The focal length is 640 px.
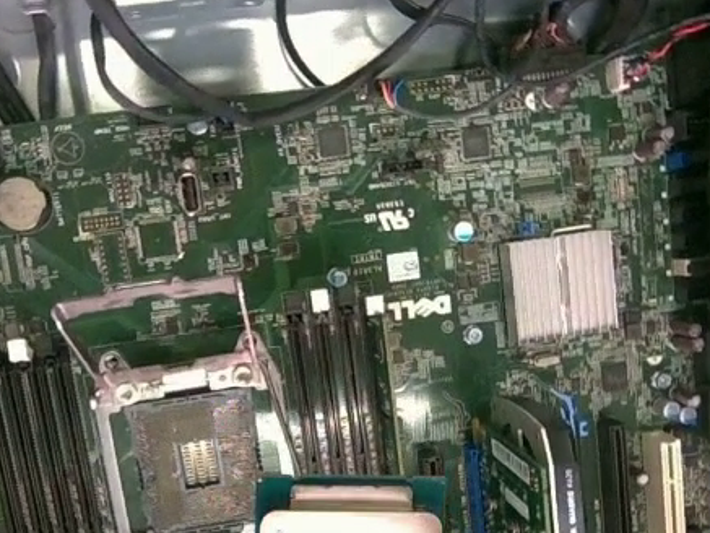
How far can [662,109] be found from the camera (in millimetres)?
284

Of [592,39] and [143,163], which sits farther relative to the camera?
[592,39]

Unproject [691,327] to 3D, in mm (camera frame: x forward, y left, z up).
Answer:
(278, -142, -26)

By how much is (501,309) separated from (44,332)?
0.188 meters

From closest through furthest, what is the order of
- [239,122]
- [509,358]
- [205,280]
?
[239,122] < [205,280] < [509,358]

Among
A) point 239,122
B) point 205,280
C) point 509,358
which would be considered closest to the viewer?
point 239,122

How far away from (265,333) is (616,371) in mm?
155

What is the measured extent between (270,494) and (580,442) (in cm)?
18.6

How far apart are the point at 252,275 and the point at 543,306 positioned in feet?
0.395

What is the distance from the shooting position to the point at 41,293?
0.248 metres

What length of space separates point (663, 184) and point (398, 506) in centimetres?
20.7

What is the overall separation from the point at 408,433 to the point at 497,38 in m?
0.171

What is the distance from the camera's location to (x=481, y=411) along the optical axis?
0.278 m

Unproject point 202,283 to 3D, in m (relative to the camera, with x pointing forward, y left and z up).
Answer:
(0.257, 0.062, -0.007)

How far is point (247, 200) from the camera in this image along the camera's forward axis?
0.850ft

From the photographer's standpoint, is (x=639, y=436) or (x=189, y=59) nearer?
(x=189, y=59)

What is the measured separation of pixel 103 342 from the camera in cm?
25.2

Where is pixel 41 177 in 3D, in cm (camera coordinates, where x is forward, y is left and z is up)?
(24.6, 12.3, 3.5)

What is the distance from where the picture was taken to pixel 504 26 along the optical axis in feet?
0.927

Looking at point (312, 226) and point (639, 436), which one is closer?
point (312, 226)

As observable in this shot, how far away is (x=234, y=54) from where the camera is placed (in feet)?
0.880

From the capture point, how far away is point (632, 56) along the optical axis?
0.921ft

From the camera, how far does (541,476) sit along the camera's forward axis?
20.7cm
